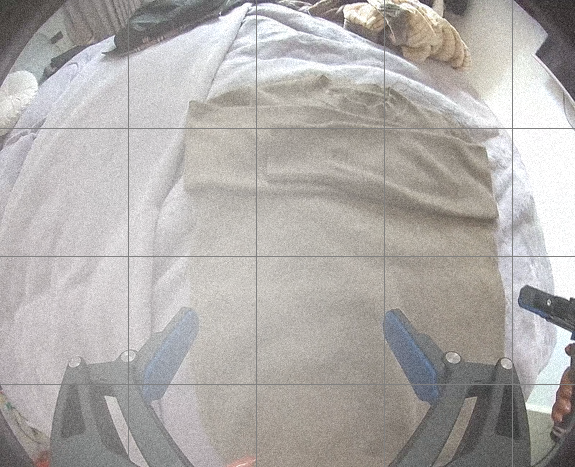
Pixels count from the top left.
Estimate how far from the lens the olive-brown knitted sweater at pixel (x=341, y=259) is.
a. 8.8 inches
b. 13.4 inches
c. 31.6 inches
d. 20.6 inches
a
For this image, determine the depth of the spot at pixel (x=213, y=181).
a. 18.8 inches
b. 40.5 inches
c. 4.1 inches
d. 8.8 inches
d
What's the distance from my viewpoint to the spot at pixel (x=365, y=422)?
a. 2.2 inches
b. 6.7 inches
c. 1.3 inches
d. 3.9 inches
b
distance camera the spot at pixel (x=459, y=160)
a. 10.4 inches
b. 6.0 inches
a
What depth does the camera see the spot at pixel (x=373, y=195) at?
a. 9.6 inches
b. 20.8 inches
a
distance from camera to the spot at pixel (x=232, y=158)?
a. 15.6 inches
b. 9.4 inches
b
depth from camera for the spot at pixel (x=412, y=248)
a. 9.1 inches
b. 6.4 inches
a
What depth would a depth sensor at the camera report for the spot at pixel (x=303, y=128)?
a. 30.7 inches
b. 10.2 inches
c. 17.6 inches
b
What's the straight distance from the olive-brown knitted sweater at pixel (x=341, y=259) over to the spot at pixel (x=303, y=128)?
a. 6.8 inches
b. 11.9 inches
a
